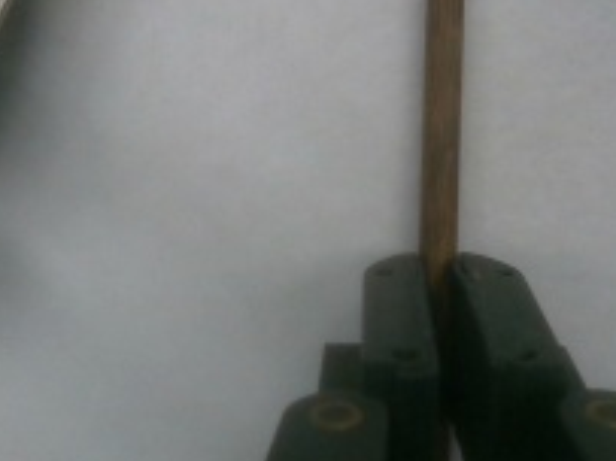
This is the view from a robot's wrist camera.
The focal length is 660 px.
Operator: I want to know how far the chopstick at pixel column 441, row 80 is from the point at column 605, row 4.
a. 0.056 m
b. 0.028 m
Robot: b. 0.028 m
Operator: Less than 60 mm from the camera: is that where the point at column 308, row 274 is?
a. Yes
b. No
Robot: b. No
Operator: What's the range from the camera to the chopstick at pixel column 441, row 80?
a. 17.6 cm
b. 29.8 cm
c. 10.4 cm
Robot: c. 10.4 cm
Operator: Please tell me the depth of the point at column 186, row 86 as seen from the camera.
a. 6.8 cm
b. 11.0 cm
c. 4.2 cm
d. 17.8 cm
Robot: b. 11.0 cm
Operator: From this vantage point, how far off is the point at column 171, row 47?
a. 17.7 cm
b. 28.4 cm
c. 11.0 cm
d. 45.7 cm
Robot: c. 11.0 cm
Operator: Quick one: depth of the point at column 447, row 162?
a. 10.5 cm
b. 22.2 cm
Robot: a. 10.5 cm
